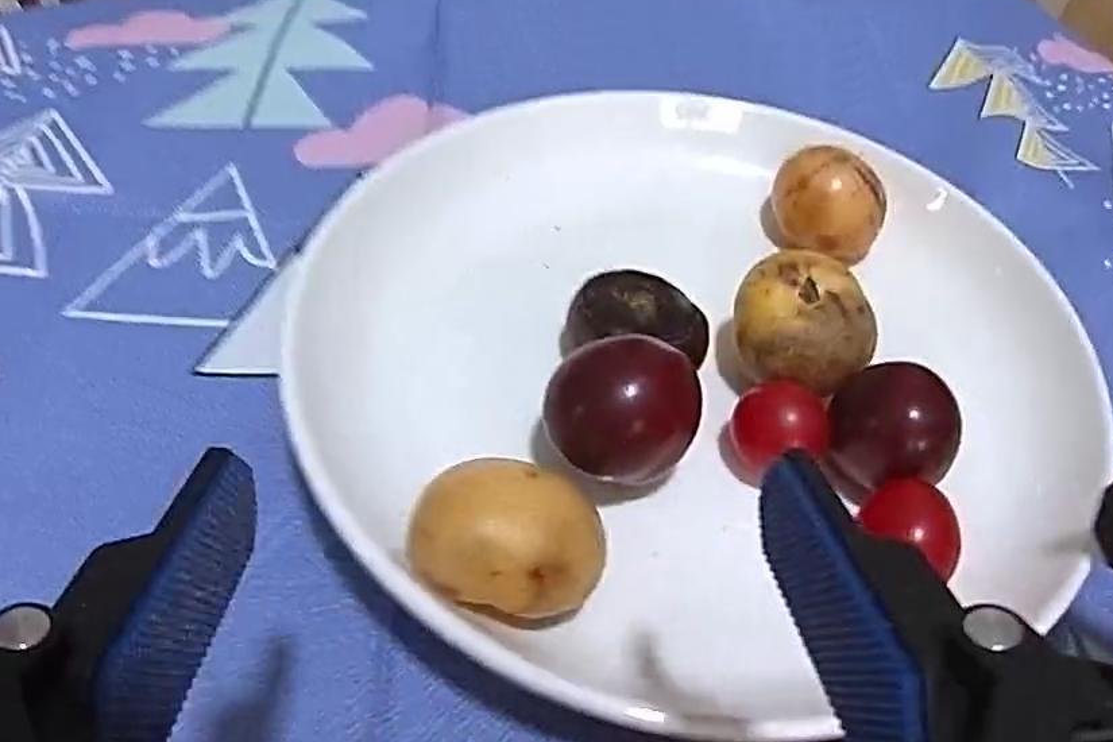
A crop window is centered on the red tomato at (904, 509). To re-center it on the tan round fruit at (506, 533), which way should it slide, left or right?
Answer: Left.
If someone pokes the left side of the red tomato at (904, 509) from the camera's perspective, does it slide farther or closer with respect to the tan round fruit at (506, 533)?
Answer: Farther.
